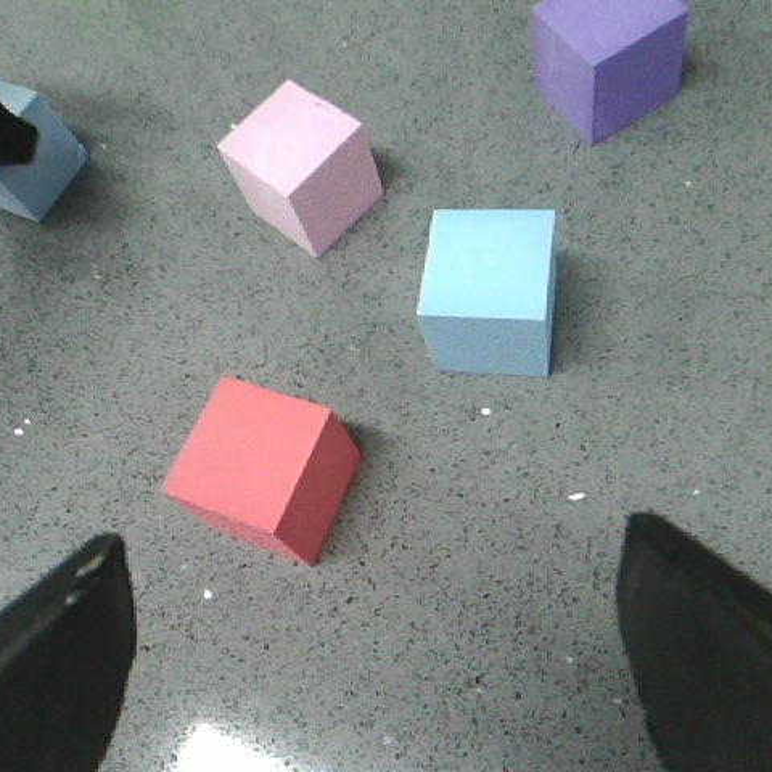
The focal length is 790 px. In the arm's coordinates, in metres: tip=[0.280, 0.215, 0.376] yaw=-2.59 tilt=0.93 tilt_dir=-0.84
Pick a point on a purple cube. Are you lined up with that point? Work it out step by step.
Purple cube: at (607, 55)
Spot straight below the gripper: (536, 758)
Offset right in the picture: about 0.082 m
Offset up in the picture: about 0.319 m
Picture right, in the arm's axes = (cos(yaw), sin(yaw)) = (cos(-2.59), sin(-2.59)) = (-0.852, -0.524)
Picture up, in the arm's axes = (-sin(yaw), cos(yaw)) = (0.524, -0.852)
Move = offset right * picture right + offset up * picture up = 0.082 * (-0.852, -0.524) + 0.319 * (0.524, -0.852) = (0.097, -0.315) m
New position = tip + move = (0.280, 0.215) + (0.097, -0.315) = (0.377, -0.100) m
Length of the move = sqrt(0.097^2 + (-0.315)^2) = 0.330 m
Lined up (within 0.02 m)? 0.330 >= 0.02, so no
